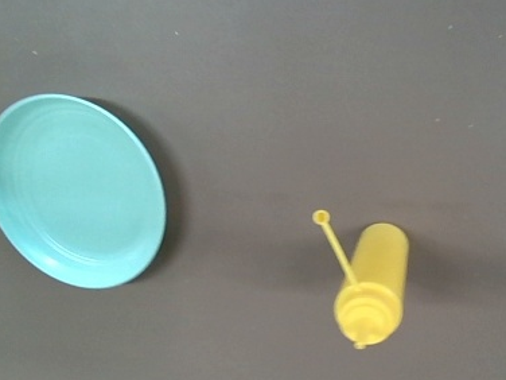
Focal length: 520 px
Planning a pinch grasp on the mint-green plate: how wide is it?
19.9 cm

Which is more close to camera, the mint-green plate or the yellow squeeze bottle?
The yellow squeeze bottle

